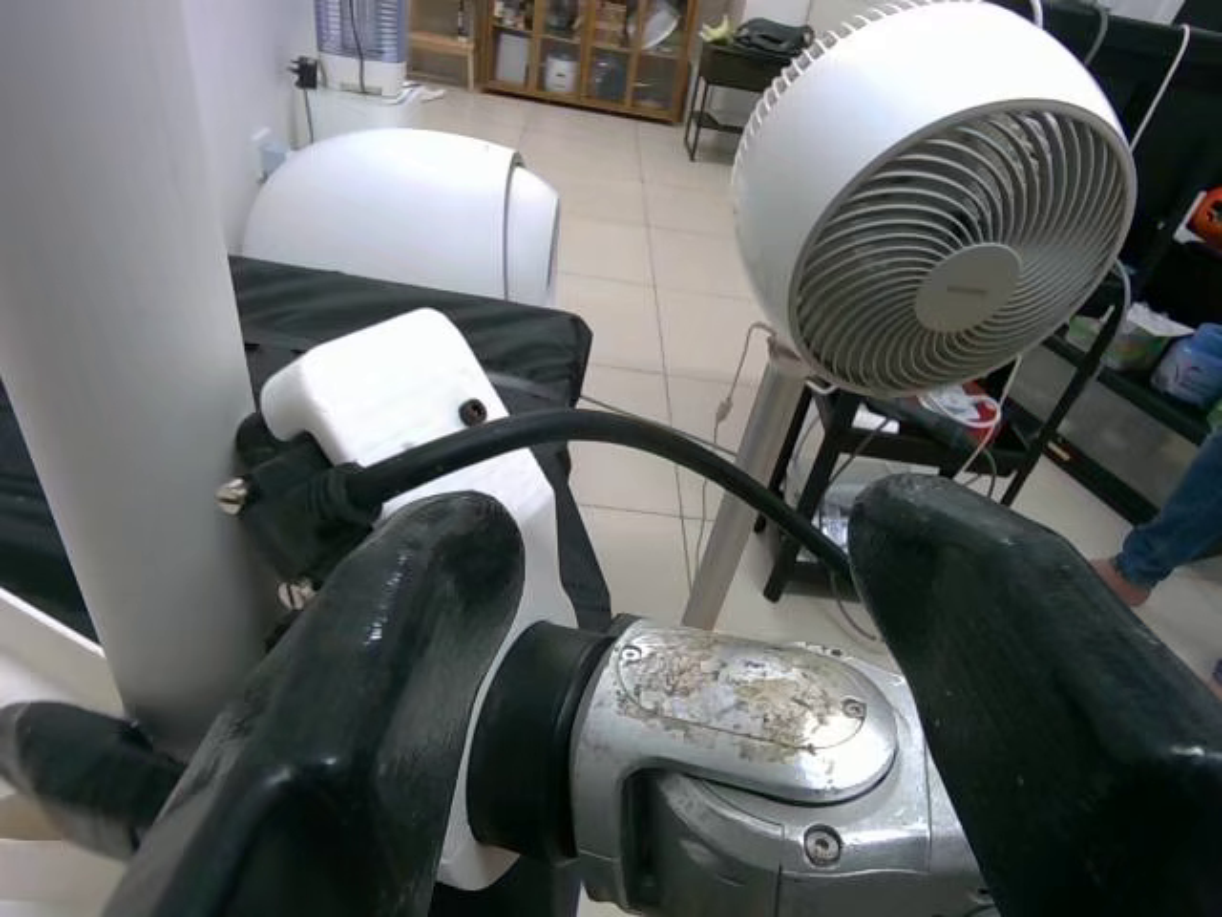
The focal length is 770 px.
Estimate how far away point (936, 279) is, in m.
0.502
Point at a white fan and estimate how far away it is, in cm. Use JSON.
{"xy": [934, 193], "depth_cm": 45.8}
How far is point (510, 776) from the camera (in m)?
0.145
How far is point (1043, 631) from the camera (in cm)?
6.5
